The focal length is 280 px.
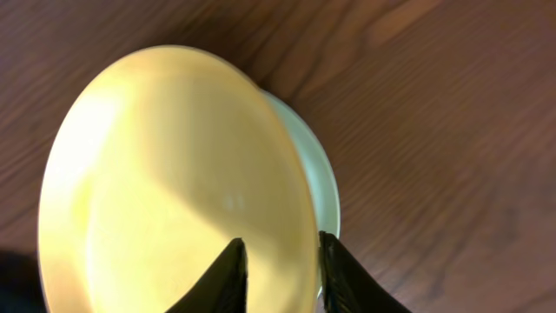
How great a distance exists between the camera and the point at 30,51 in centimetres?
22.0

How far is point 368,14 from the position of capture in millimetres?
222

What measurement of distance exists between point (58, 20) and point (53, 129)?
0.287ft

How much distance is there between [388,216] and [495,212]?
81 mm

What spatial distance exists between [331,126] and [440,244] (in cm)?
11.9

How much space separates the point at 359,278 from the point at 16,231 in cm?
26.1

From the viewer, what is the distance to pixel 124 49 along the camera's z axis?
220 mm

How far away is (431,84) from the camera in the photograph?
0.217 m

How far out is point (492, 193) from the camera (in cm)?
21.1

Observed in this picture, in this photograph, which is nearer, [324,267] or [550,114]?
[324,267]

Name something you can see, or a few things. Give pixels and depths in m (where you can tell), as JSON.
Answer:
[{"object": "yellow plate", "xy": [166, 182]}, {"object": "blue-green plate", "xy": [323, 174], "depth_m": 0.202}]

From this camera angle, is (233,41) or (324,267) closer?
(324,267)

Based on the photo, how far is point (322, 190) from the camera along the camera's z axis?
0.201 meters

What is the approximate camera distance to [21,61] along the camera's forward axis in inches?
8.62

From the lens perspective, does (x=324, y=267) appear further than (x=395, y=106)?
No

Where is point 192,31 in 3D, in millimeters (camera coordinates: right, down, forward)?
(-65, -97, 221)

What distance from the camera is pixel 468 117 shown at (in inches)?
8.48

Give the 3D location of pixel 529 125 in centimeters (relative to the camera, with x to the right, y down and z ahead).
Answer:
(19.6, -2.3, 21.5)
